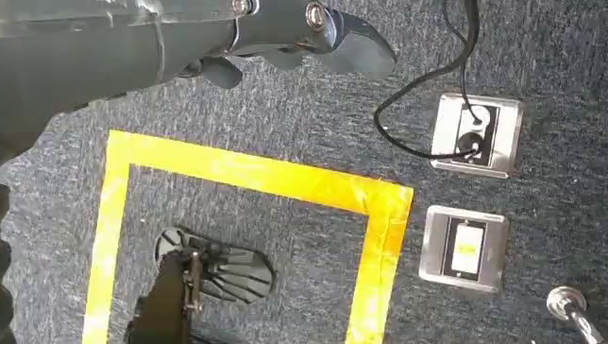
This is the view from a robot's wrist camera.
Input: Less than 0.5 m from the camera: is that where pixel (296, 256) is? Yes or no?
Output: No
Input: Less than 1 m between the lens and pixel (356, 183)? Yes or no?
Output: Yes
Input: Please tell me the depth of pixel (569, 180) as seen from the camera.
Output: 0.584 m
Input: Compute the depth of pixel (498, 233) in camera coordinates.
Output: 0.614 m
Input: Is the camera more than 1 m away from pixel (473, 190)? Yes or no?
Output: No
Input: distance camera pixel (406, 208)
Output: 0.651 m
Input: Find the depth of pixel (561, 332).
Output: 0.598 m
